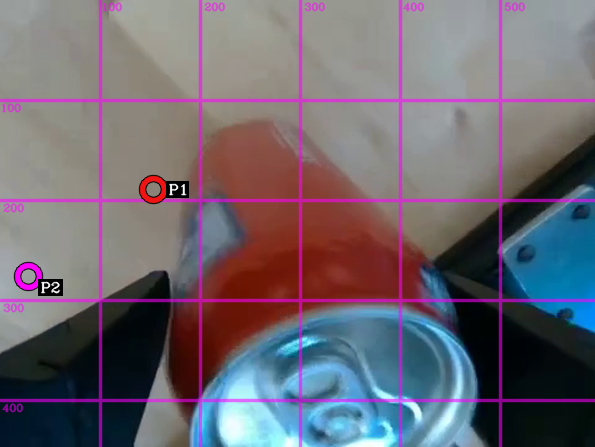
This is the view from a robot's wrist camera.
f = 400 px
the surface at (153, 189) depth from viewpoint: 0.17 m
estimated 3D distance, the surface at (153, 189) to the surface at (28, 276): 0.07 m
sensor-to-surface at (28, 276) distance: 0.18 m
